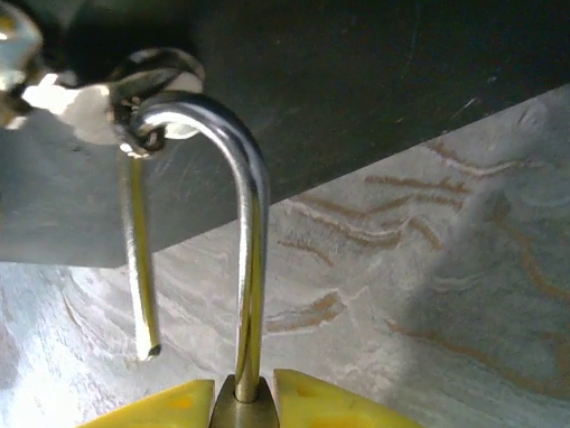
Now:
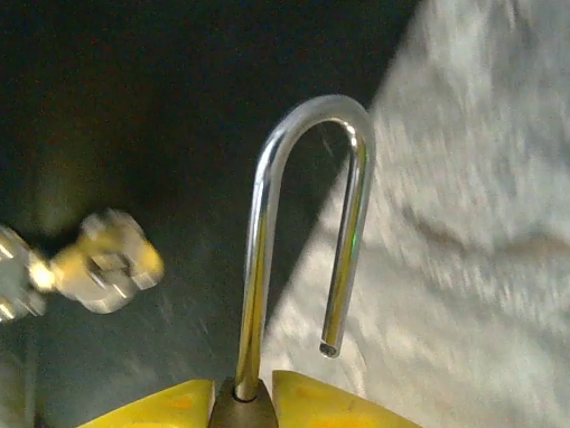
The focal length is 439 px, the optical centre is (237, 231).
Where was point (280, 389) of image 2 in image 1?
on the gripper
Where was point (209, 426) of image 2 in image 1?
on the gripper
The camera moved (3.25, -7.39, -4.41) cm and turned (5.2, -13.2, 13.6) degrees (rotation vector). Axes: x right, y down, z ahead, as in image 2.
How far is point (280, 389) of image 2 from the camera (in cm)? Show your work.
Match in image 1: it moves with the camera, so can't triangulate
Depth by eye ≈ 8.3 cm
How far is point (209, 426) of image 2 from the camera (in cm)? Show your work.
Match in image 1: it moves with the camera, so can't triangulate
Depth by eye ≈ 7.7 cm
